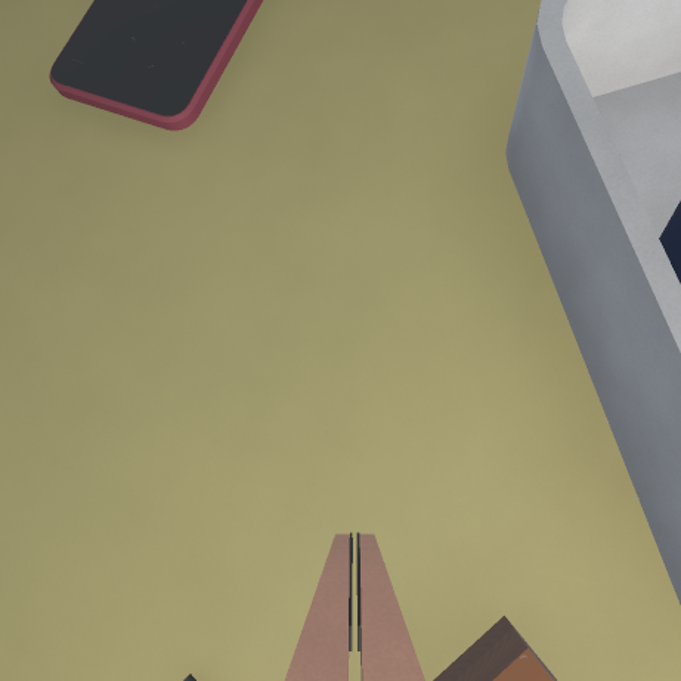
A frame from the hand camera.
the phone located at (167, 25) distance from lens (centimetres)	23.7
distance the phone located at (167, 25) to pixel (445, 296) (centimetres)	17.0
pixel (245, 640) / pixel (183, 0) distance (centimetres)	25.6
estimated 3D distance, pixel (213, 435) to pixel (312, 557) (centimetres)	5.4
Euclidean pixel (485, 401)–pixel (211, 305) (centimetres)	10.7
